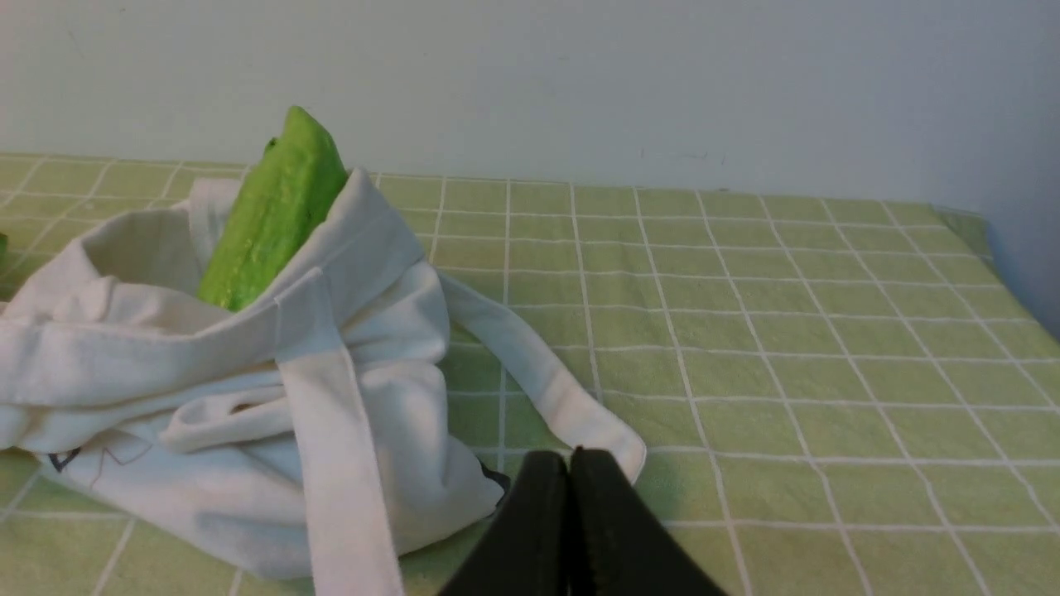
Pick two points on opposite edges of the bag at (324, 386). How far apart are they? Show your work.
True span ≈ 14.7 cm
Endpoints: (183, 538), (434, 269)
Apparent span = √((434 - 183)² + (538 - 269)²) = 368 px
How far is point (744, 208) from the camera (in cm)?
57.6
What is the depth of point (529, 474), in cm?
10.5
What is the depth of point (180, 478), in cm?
26.1
